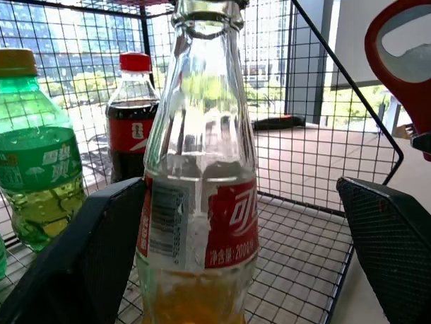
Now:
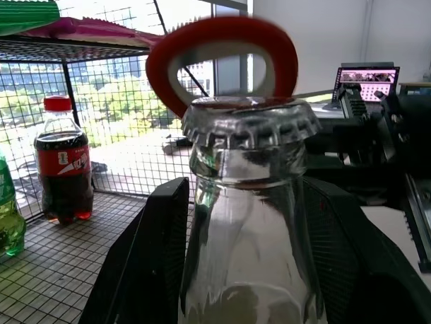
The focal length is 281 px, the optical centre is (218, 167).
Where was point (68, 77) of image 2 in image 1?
[147, 34]
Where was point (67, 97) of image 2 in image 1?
[145, 55]
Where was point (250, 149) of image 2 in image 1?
moved
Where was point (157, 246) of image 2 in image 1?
on the gripper
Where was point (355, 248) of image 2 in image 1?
on the gripper
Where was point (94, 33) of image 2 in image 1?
out of view
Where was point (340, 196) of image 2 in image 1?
on the gripper
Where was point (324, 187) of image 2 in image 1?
on the gripper
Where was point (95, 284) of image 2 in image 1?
on the gripper
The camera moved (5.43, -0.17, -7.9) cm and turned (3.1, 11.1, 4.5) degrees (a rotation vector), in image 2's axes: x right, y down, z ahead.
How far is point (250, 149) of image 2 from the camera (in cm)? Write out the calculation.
Match in image 1: it moved, so can't triangulate
Depth ≈ 7.0 cm
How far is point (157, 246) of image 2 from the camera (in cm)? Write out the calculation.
Match in image 1: it moves with the camera, so can't triangulate
Depth ≈ 6.7 cm
